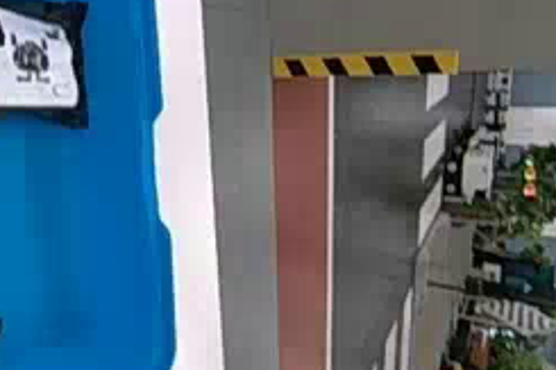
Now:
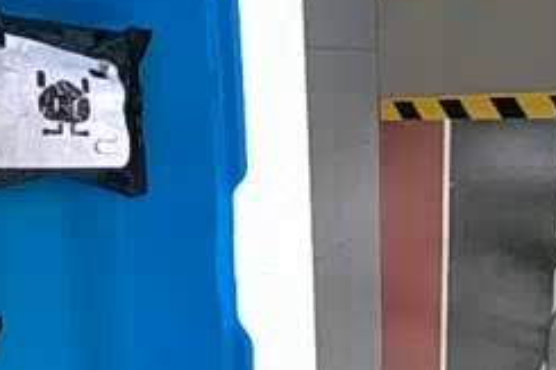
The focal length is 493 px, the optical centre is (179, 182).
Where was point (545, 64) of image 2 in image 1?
[407, 27]
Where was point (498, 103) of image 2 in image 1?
[370, 61]
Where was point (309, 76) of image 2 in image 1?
[208, 35]
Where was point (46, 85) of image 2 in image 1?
[17, 43]
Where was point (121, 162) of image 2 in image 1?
[72, 101]
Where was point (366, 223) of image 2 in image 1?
[262, 172]
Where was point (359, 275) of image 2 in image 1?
[257, 219]
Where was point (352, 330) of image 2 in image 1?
[252, 268]
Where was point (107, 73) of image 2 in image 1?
[58, 35]
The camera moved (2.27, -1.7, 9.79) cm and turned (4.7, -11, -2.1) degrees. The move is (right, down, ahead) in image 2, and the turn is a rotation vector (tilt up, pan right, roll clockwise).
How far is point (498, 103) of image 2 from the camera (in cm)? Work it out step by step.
Same point in image 1: (370, 61)
Lens distortion: small
Without the rotation = (370, 61) rotated by (-4.7, 11, 2.1) degrees = (489, 103)
Disparity in x = 489 - 498 = -9 px, too small to triangulate
Depth by eye: about 185.3 cm
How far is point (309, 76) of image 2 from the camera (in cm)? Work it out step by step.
Same point in image 1: (208, 35)
Lens distortion: small
Without the rotation = (208, 35) rotated by (-4.7, 11, 2.1) degrees = (308, 77)
Disparity in x = 308 - 309 = -1 px, too small to triangulate
Depth by eye: about 181.0 cm
